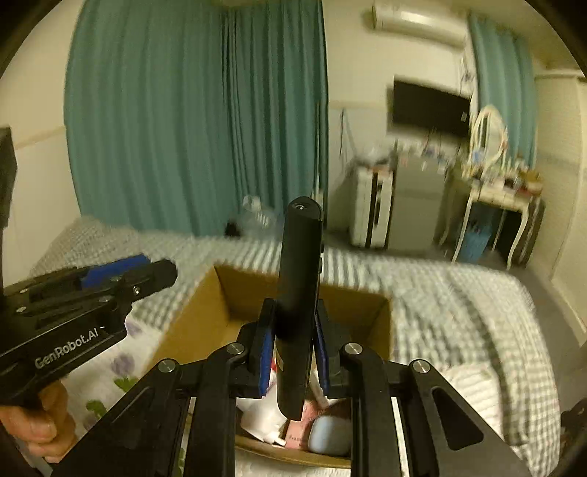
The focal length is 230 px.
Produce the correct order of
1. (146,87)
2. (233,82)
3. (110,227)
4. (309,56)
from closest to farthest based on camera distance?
1. (110,227)
2. (146,87)
3. (309,56)
4. (233,82)

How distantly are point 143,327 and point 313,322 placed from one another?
1.043ft

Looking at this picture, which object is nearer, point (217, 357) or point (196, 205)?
point (217, 357)

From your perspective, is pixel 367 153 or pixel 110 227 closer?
pixel 110 227

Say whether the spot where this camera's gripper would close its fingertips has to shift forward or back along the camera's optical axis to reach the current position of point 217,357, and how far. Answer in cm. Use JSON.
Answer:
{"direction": "back", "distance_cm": 6.0}

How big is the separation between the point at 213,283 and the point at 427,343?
0.956ft

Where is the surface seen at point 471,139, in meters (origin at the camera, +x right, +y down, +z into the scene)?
(1.502, -0.895, 1.289)

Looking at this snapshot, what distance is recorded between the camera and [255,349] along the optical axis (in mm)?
75

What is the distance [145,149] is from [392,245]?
5.955 ft

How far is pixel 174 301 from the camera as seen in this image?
325 millimetres

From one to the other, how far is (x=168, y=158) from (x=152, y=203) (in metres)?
0.295

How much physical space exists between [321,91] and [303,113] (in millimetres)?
264

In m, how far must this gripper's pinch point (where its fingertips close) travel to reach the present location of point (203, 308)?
0.130

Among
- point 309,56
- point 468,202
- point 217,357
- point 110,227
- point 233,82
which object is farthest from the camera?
point 233,82

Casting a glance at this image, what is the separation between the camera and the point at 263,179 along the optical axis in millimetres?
2091

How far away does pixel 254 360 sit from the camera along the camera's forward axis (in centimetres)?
7.0

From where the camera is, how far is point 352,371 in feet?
0.224

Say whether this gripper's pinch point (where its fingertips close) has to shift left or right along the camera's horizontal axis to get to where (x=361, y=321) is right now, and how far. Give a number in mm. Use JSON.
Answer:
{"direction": "right", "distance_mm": 84}

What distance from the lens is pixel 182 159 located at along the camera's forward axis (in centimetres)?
130.7

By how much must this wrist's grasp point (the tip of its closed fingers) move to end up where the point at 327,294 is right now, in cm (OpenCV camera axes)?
(3.6, 1.6, 11.3)

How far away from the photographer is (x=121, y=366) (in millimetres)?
220

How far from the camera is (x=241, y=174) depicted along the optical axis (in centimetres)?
205.9

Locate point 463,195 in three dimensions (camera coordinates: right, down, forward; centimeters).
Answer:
(134.8, -40.2, 138.1)

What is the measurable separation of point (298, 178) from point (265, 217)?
696 millimetres

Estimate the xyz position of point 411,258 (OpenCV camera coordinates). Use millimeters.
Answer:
(936, 96, 1614)

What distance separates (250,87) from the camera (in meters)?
1.671

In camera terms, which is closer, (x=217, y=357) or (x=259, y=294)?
(x=217, y=357)
